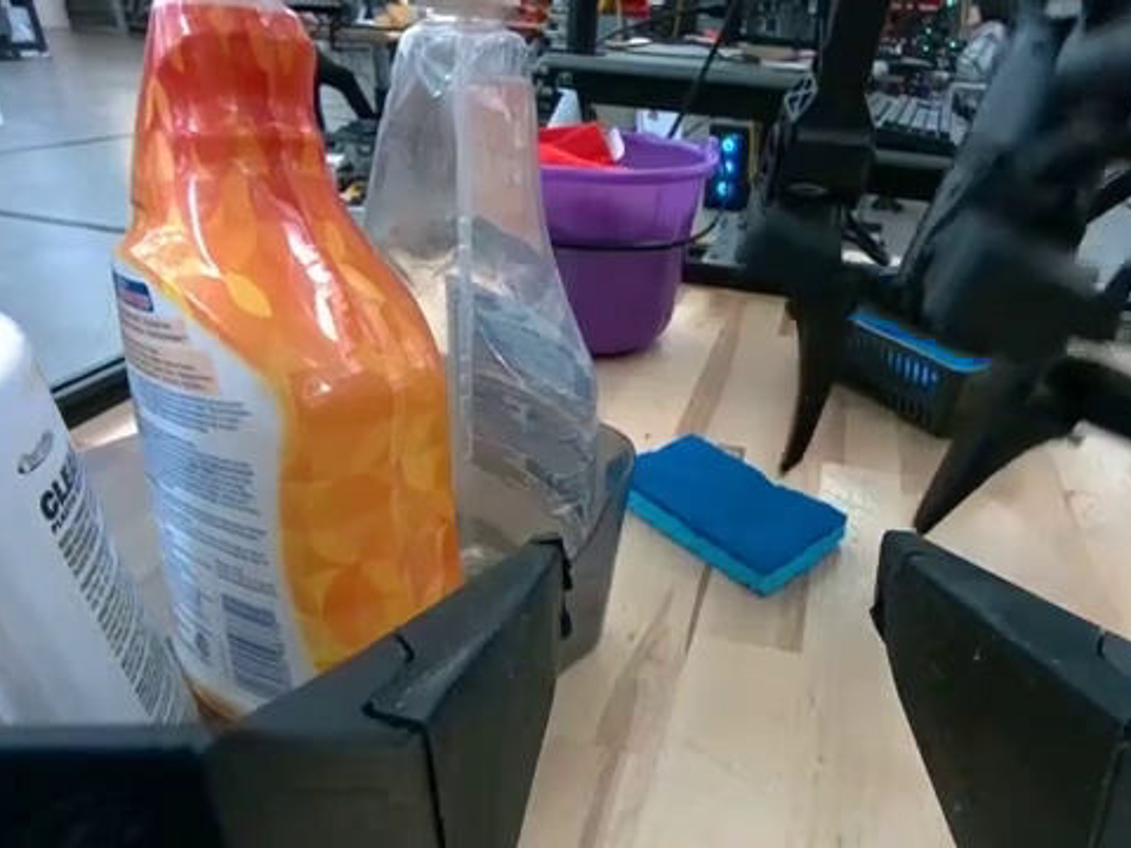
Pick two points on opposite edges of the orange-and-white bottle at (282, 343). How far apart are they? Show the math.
Physical span ≈ 8.7 cm
Edges: (127, 371), (424, 319)
Span in the image = √((424 − 127)² + (371 − 319)²) = 302 px
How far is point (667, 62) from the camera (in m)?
1.13
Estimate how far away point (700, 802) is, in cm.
24.3
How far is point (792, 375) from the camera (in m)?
0.54
